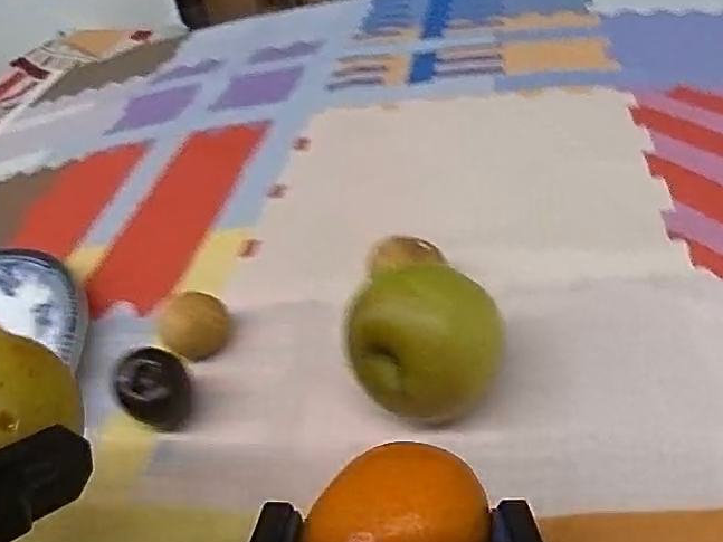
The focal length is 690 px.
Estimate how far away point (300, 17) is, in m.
0.585
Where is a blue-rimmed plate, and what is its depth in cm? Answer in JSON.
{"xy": [20, 289], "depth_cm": 31.3}
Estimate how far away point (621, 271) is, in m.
0.256
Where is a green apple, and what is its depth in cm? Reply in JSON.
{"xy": [424, 335], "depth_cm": 19.3}
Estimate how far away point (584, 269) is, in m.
0.260
